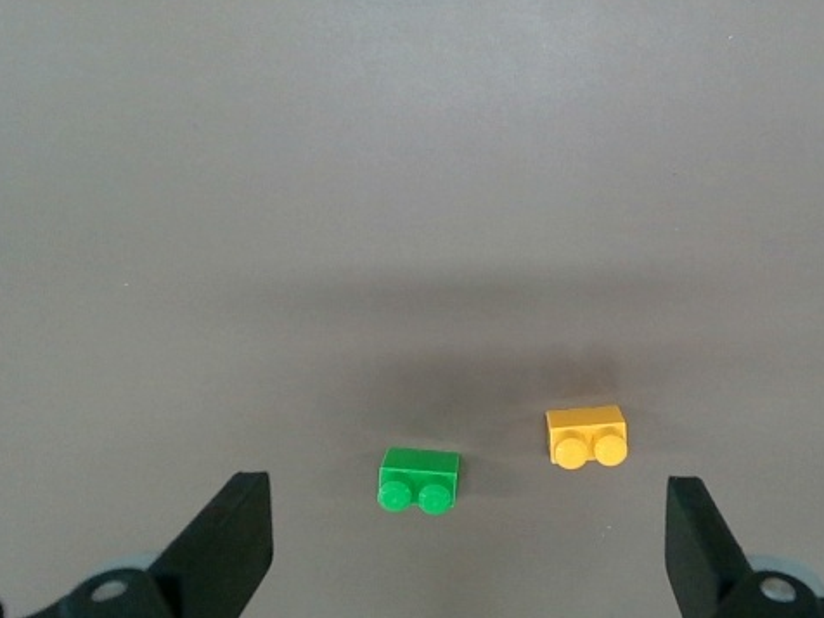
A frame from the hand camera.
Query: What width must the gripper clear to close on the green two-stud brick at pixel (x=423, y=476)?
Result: 4.4cm
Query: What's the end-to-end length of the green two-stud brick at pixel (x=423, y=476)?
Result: 6.4cm
